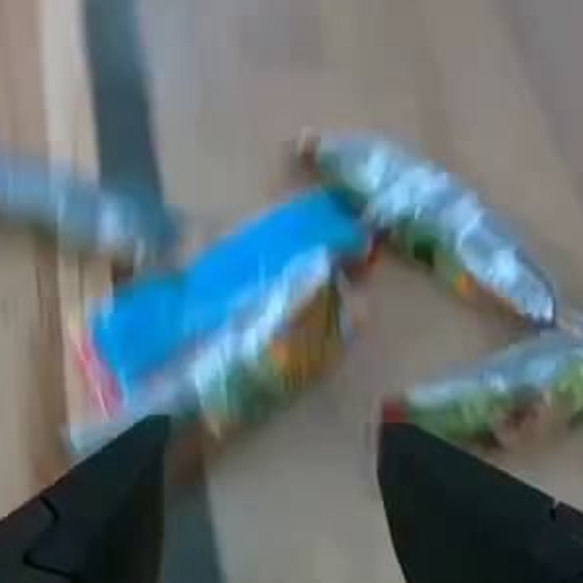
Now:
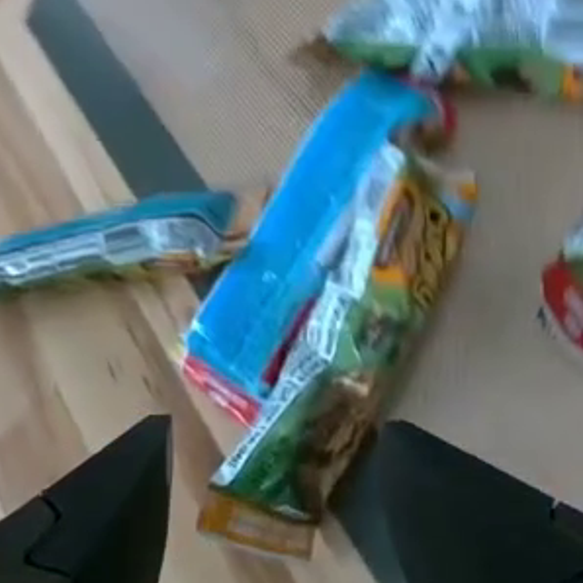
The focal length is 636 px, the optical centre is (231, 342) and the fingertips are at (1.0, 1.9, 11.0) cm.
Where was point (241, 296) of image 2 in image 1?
[152, 306]
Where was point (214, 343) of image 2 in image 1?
[111, 332]
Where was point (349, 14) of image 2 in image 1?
[340, 145]
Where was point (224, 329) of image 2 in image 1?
[124, 324]
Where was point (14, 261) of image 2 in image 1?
out of view
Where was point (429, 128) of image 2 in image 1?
[354, 259]
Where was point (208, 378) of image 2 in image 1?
[90, 353]
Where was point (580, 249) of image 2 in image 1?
[416, 399]
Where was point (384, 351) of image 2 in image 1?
[247, 409]
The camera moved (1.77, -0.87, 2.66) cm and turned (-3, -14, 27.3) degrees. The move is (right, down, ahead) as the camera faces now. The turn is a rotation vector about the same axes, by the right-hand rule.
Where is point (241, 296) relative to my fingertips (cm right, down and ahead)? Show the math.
In image 1: (152, 306)
Lens distortion: small
Without the rotation = (152, 306) rotated by (3, 14, -27.3) degrees = (287, 278)
Parallax in x = 287 - 241 = 46 px
Pixels from centre = 287 - 231 = 56 px
Depth = (focal length * move right - pixels from centre * move ahead) / parallax = (636 * 1.77 - 56 * 2.66) / 46 = (1125.72 - 148.96) / 46 = 976.76 / 46 = 21.2 cm
Right of the camera = (x - centre x) * depth / focal length = (241 - 231) * 21.2 / 636 = 0.3 cm
Down from the camera = (y - centre y) * depth / focal length = (296 - 342) * 21.2 / 636 = -1.5 cm
From the fingertips = (right, down, depth) - fingertips = (0.3, -1.5, 21.2) - (1.0, 1.9, 11.0) = (-0.7, -3.4, 10.2) cm
Is that point where the fingertips would close? no
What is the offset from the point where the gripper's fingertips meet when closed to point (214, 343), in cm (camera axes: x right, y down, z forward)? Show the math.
In image 1: (111, 332)
Lens distortion: small
Without the rotation = (111, 332) rotated by (3, 14, -27.3) degrees = (263, 319)
Parallax in x = 263 - 214 = 49 px
Pixels from centre = 263 - 231 = 32 px
Depth = (focal length * move right - pixels from centre * move ahead) / parallax = (636 * 1.77 - 32 * 2.66) / 49 = (1125.72 - 85.12) / 49 = 1040.6 / 49 = 21.2 cm
Right of the camera = (x - centre x) * depth / focal length = (214 - 231) * 21.2 / 636 = -0.6 cm
Down from the camera = (y - centre y) * depth / focal length = (343 - 342) * 21.2 / 636 = 0.0 cm
From the fingertips = (right, down, depth) - fingertips = (-0.6, 0.0, 21.2) - (1.0, 1.9, 11.0) = (-1.6, -1.9, 10.2) cm
Is that point where the fingertips would close? no
